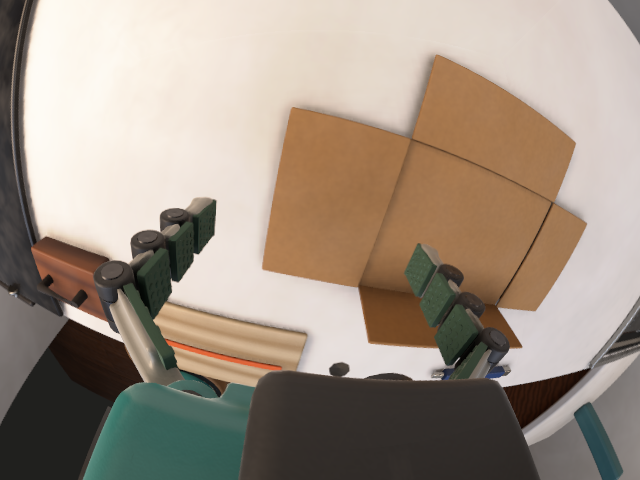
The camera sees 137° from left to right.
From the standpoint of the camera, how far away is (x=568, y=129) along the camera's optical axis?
17.1 cm

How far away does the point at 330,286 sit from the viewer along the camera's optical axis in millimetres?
256

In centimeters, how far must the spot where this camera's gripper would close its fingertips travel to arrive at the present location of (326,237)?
6.9

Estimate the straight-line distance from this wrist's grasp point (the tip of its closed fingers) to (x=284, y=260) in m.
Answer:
0.087

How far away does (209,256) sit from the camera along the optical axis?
23.9 centimetres

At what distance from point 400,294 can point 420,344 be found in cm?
6.3

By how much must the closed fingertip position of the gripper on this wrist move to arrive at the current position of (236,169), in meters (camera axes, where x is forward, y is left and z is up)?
(0.050, 0.064, 0.055)

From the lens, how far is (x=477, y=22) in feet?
0.448

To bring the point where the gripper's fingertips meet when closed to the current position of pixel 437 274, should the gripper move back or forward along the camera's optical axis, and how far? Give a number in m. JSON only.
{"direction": "back", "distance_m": 0.026}

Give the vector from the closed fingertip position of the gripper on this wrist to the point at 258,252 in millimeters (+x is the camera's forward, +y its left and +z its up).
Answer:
(87, 54, -12)

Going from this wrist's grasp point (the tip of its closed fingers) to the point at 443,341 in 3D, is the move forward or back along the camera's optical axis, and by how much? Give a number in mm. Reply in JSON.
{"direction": "back", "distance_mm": 44}

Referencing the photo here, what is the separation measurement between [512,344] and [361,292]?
0.558 feet

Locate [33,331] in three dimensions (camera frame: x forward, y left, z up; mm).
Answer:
(1154, 2293, -732)

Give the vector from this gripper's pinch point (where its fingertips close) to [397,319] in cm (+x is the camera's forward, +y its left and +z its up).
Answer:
(6.4, -6.8, -6.8)

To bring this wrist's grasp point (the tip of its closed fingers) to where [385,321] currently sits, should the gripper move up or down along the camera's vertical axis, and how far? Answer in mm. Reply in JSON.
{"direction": "down", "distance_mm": 68}

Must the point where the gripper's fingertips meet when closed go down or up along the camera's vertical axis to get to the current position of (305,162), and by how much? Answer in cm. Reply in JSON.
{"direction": "up", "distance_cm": 5.5}

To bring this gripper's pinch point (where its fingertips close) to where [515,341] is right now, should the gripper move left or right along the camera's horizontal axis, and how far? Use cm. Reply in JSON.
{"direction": "right", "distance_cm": 20.5}

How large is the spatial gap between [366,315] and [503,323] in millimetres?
169

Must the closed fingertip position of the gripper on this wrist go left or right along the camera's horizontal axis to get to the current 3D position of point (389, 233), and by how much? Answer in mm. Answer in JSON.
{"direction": "right", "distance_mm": 61}

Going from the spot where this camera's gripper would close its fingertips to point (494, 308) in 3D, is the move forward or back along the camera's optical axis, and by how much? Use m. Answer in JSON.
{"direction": "forward", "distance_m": 0.109}
